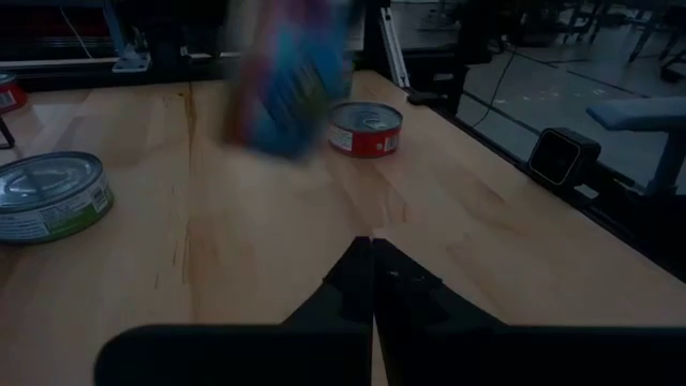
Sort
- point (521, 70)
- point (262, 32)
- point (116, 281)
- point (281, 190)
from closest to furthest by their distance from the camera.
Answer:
1. point (262, 32)
2. point (116, 281)
3. point (281, 190)
4. point (521, 70)

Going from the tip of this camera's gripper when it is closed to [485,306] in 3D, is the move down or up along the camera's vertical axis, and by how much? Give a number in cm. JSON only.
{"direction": "down", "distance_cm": 5.3}

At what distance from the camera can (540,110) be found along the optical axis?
2.672 m

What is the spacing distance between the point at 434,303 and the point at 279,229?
224mm

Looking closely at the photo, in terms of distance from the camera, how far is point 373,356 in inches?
7.67

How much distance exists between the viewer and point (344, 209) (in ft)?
1.000

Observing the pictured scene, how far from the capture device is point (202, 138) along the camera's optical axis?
40.2 centimetres

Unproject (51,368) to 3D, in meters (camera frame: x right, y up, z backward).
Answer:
(-0.154, -0.091, -0.181)

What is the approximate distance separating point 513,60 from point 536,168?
4105mm

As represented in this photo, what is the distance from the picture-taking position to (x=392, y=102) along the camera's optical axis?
20.73 inches

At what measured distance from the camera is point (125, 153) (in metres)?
0.367

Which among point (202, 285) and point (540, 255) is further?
point (540, 255)

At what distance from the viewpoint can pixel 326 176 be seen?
34.6cm

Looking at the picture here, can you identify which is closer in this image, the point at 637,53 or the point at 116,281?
the point at 116,281

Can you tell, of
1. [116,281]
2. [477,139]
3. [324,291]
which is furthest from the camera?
[477,139]

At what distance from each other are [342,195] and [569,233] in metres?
0.197

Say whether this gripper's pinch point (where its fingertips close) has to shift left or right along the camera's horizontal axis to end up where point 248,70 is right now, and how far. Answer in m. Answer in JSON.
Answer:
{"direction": "left", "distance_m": 0.049}

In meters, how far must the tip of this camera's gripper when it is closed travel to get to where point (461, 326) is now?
0.053

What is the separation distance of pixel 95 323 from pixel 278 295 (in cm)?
10.7

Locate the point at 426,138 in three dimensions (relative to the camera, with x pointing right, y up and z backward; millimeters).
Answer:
(99, 70, -425)

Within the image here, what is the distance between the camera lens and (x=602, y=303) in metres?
0.232

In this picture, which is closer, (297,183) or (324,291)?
(324,291)

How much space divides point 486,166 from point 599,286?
0.166m

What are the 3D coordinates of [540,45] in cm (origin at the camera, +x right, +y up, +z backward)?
(231.0, 178.1, -406.6)

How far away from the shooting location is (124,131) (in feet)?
1.342

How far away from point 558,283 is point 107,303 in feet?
0.992

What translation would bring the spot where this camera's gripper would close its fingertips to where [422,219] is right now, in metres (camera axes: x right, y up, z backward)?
(0.056, -0.001, -0.189)
